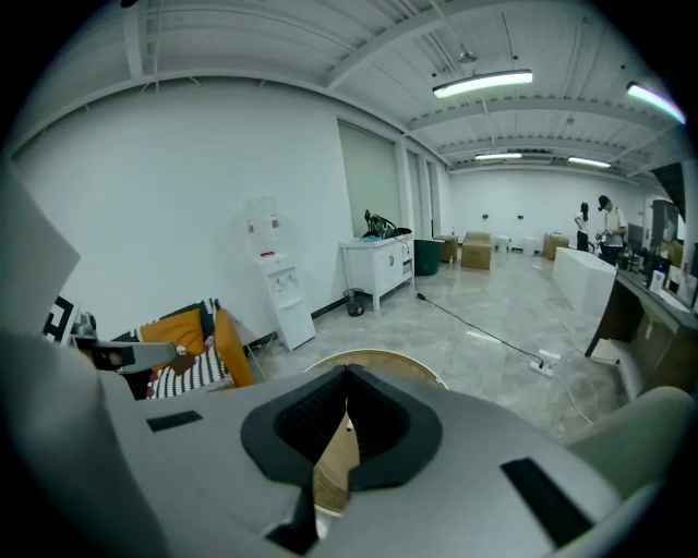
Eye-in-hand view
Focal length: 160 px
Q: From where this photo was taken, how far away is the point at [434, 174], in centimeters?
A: 393.1 centimeters
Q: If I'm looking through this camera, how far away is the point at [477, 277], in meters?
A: 2.479 meters
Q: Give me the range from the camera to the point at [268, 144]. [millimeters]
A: 1221 millimeters
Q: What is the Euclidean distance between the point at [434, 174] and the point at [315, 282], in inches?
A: 185.9 inches
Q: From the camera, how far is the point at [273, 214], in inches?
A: 46.8 inches
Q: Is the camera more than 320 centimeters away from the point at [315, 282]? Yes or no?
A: no
